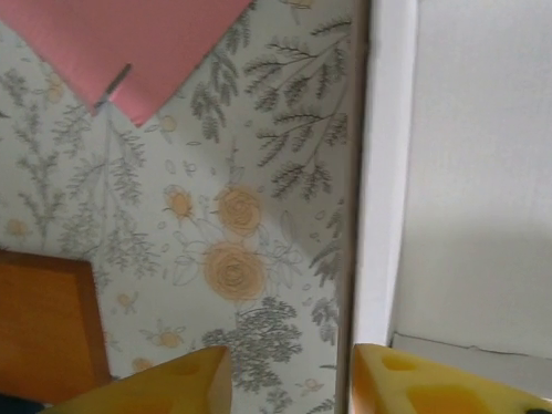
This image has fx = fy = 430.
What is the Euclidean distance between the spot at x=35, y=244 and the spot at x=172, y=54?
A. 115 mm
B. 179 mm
B.
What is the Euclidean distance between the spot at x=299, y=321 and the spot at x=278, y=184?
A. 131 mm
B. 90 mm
B.
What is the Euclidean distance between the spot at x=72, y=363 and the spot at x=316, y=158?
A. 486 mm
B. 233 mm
B.
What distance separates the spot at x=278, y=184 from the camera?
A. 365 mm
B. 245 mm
B.
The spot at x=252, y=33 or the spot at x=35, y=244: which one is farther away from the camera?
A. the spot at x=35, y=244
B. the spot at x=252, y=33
A.
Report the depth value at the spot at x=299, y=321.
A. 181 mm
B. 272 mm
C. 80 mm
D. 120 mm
B.
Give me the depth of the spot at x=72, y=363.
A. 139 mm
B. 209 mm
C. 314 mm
C.
